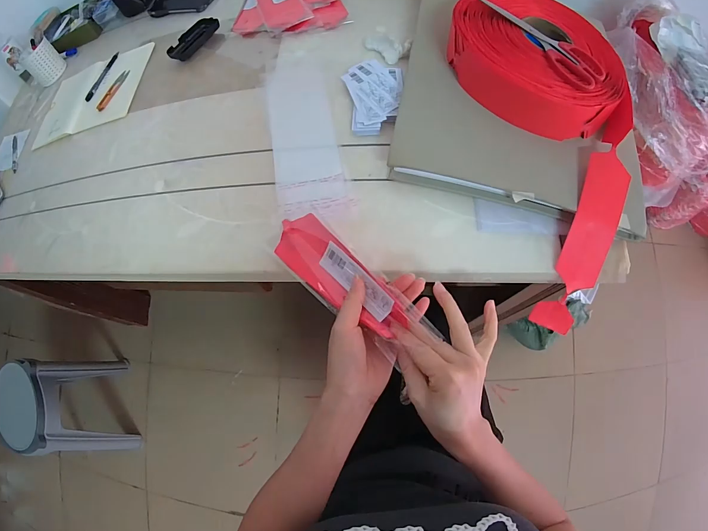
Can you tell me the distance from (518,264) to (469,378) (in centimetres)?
16.8

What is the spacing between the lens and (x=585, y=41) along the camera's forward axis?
1.195 feet

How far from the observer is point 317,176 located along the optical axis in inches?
17.00

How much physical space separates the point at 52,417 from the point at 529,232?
1165 mm

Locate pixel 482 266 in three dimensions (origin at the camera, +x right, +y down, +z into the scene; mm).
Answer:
(146, 1, 397)

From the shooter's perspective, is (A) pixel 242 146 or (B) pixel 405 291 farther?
(A) pixel 242 146

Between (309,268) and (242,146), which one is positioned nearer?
(309,268)

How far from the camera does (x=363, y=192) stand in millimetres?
422

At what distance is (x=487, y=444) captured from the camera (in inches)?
11.97

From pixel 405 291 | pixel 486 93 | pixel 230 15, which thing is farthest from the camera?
pixel 230 15

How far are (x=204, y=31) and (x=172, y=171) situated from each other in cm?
29.9

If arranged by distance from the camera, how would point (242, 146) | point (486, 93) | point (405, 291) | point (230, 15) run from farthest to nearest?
point (230, 15) → point (242, 146) → point (486, 93) → point (405, 291)

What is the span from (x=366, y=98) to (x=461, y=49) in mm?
144

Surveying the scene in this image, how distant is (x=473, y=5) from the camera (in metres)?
0.38

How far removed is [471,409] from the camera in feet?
0.99

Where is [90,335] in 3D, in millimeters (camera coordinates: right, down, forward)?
(-1080, 285, 1199)

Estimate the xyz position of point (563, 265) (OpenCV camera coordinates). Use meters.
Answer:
(0.248, -0.001, 0.382)

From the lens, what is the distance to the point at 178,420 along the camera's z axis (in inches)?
42.21

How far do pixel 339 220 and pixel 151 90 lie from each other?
0.43m

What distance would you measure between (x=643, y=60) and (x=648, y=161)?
294mm

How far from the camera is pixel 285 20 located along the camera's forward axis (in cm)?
52.0

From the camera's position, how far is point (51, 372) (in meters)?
0.73
